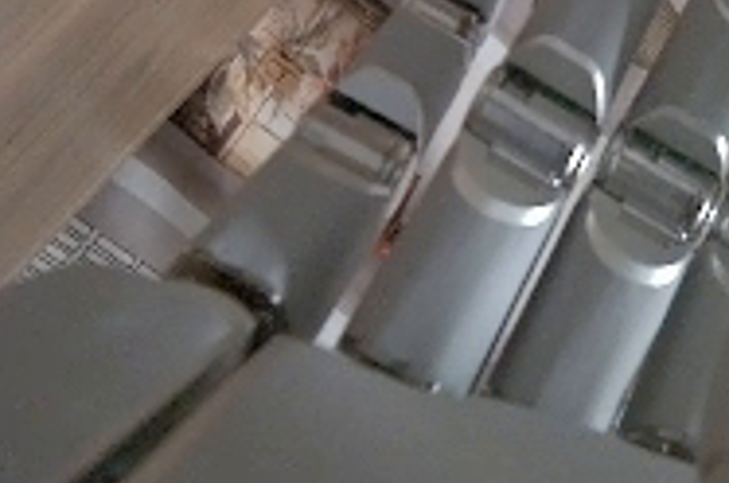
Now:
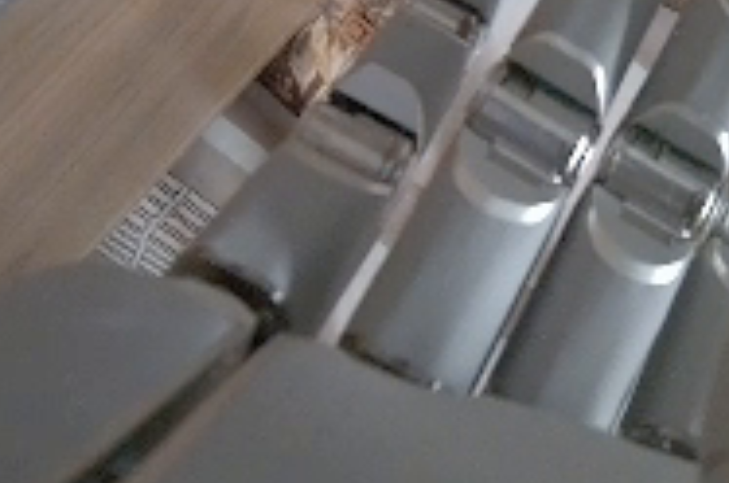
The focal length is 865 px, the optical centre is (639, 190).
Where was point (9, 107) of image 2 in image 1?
out of view
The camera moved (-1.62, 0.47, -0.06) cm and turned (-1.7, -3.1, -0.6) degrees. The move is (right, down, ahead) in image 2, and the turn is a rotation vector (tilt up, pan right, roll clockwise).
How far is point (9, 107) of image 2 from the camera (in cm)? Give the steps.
In image 1: out of view, so can't triangulate
Depth ≈ 33.2 cm
